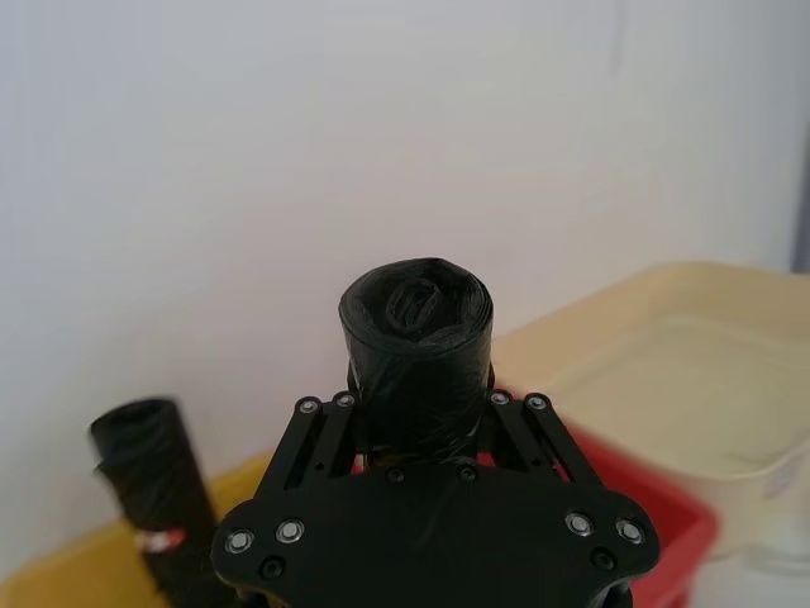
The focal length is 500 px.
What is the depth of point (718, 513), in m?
0.312
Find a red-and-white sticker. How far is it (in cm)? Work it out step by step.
Position in the image: (165, 541)
Endpoints: (136, 543), (185, 539)
Span in the image = √((185 − 136)² + (543 − 539)²) = 49 px
Actual span ≈ 2.5 cm
Depth = focal length × actual span ÷ span in the image = 500 × 2.5 ÷ 49 = 25.5 cm
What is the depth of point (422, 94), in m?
0.369
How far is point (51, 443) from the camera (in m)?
0.292
